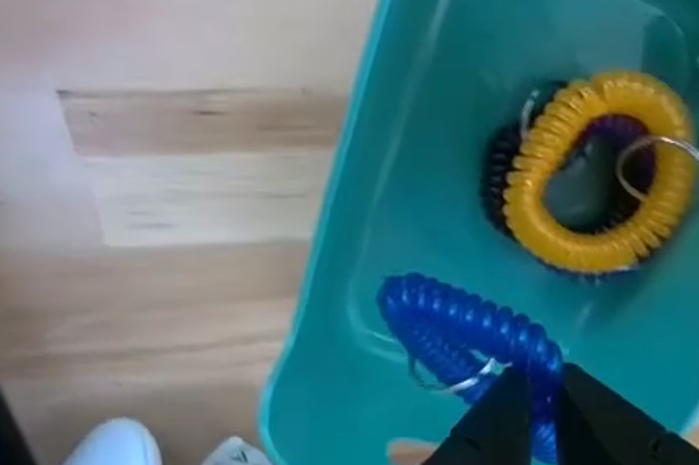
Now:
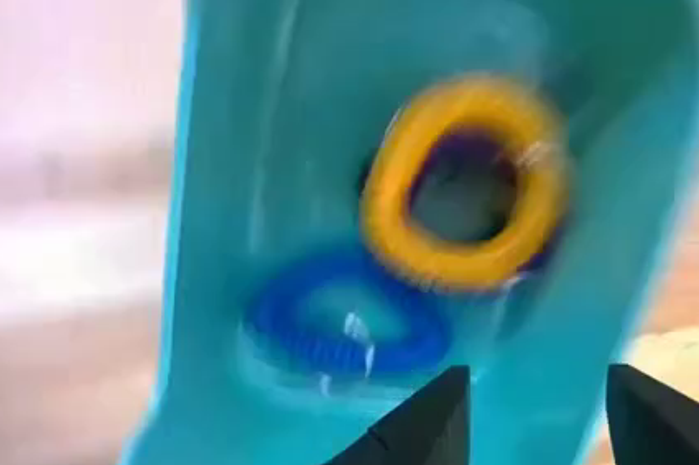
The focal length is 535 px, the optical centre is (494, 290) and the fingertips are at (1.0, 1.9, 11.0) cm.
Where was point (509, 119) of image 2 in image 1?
[649, 111]
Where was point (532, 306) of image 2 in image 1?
[633, 292]
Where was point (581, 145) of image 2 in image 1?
out of view
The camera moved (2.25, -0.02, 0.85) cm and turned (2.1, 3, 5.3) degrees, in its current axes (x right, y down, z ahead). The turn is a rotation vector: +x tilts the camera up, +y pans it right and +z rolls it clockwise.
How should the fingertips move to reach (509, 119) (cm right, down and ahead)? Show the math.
In image 1: (649, 111)
Lens distortion: small
Corrected for the turn = (649, 111) rotated by (-2.1, -3, -5.3) degrees = (602, 123)
Disparity in x = 602 − 509 = 93 px
Pixels from centre = 602 − 494 = 108 px
Depth = (focal length × move right − pixels from centre × move ahead) / disparity = (535 × 2.25 − 108 × 0.85) / 93 = (1203.75 − 91.8) / 93 = 1111.95 / 93 = 12.0 cm
Right of the camera = (x − centre x) × depth / focal length = (509 − 494) × 12.0 / 535 = 0.3 cm
Down from the camera = (y − centre y) × depth / focal length = (119 − 290) × 12.0 / 535 = -3.8 cm
From the fingertips = (right, down, depth) − fingertips = (0.3, -3.8, 12.0) − (1.0, 1.9, 11.0) = (-0.7, -5.7, 1.0) cm
Between the fingers? no
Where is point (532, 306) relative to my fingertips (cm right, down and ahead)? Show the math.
In image 1: (633, 292)
Lens distortion: small
Corrected for the turn = (633, 292) rotated by (-2.1, -3, -5.3) degrees = (604, 300)
Disparity in x = 604 − 532 = 72 px
Pixels from centre = 604 − 494 = 110 px
Depth = (focal length × move right − pixels from centre × move ahead) / disparity = (535 × 2.25 − 110 × 0.85) / 72 = (1203.75 − 93.5) / 72 = 1110.25 / 72 = 15.4 cm
Right of the camera = (x − centre x) × depth / focal length = (532 − 494) × 15.4 / 535 = 1.1 cm
Down from the camera = (y − centre y) × depth / focal length = (306 − 290) × 15.4 / 535 = 0.5 cm
From the fingertips = (right, down, depth) − fingertips = (1.1, 0.5, 15.4) − (1.0, 1.9, 11.0) = (0.1, -1.4, 4.4) cm
Between the fingers? no
